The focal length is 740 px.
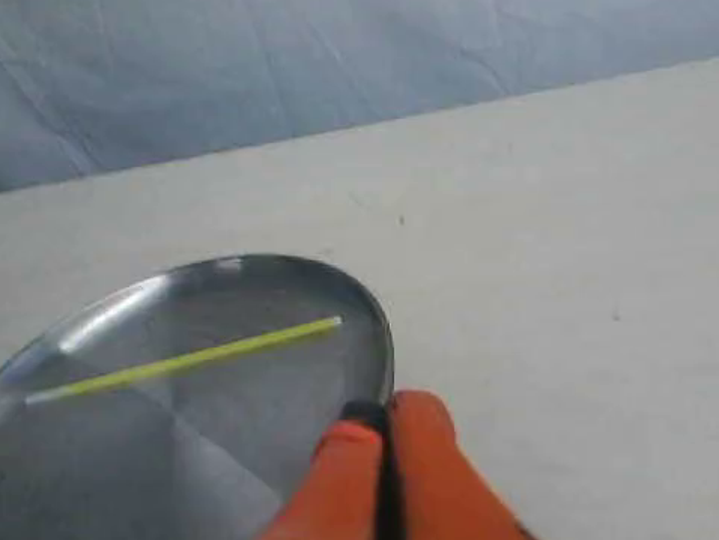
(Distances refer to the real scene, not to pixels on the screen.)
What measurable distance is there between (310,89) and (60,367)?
0.45m

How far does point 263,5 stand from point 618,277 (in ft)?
1.67

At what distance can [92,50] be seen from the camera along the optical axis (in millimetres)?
830

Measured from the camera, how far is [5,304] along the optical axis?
1.942 feet

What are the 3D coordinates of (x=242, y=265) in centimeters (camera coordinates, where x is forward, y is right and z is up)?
(51.5, -8.1, 0.3)

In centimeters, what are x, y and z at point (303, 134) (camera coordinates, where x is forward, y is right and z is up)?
(85.6, -6.5, 15.7)

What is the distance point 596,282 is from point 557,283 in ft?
0.07

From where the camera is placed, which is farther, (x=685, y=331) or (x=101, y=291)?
(x=101, y=291)

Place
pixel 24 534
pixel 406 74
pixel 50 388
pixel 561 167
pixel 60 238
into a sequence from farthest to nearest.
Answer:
1. pixel 406 74
2. pixel 60 238
3. pixel 561 167
4. pixel 50 388
5. pixel 24 534

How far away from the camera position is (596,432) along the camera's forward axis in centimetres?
34.2

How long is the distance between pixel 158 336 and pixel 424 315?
0.18 m

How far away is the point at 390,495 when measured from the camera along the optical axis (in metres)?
0.10

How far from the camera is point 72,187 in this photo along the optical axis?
0.76m

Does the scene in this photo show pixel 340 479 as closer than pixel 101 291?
Yes

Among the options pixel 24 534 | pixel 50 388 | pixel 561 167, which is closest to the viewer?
pixel 24 534

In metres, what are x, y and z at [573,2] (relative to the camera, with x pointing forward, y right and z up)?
(0.721, 0.210, 0.263)

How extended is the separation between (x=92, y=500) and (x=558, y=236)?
311mm

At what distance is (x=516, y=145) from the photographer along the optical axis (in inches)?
23.34

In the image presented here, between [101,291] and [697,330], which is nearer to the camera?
[697,330]

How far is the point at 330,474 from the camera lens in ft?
0.30

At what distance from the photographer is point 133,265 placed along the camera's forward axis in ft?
1.95

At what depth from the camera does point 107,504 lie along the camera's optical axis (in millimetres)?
382

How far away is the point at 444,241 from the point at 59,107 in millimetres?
581
